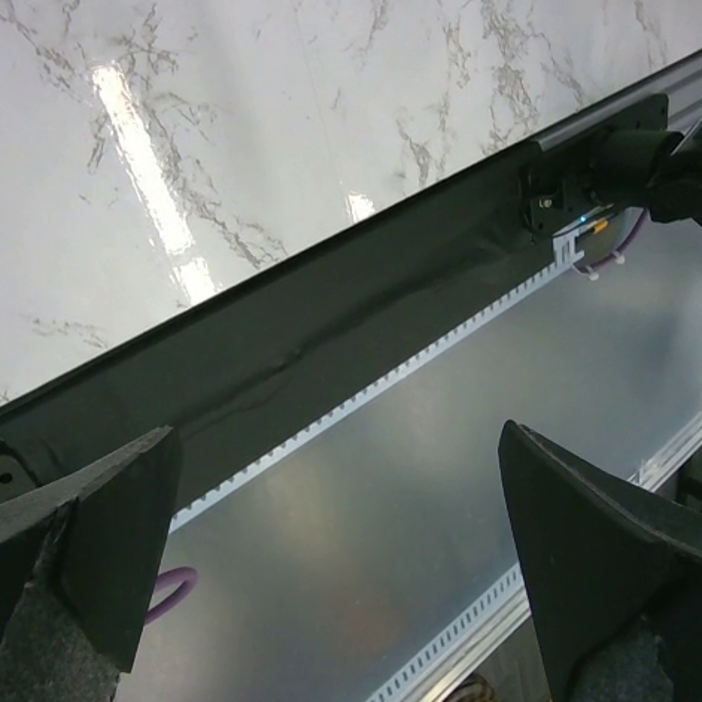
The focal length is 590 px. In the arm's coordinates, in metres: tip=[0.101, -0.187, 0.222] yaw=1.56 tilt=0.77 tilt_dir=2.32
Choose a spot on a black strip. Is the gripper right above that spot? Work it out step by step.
Black strip: at (304, 358)
Where the gripper would land: (111, 274)
Offset right in the image ≈ 0.119 m
Offset up in the image ≈ -0.076 m
Image right, in the arm's axes = (cos(yaw), sin(yaw)) = (cos(1.56), sin(1.56)) = (0.011, 1.000)
Image up, in the arm's axes = (-sin(yaw), cos(yaw)) = (-1.000, 0.011)
Move = offset right × image right + offset up × image up = 0.119 × (0.011, 1.000) + (-0.076) × (-1.000, 0.011) = (0.077, 0.118) m
New position = tip + move = (0.101, -0.187) + (0.077, 0.118) = (0.178, -0.069) m
Length of the move = √(0.077² + 0.118²) = 0.141 m
Lined up (within 0.02 m)? 0.141 ≥ 0.02, so no
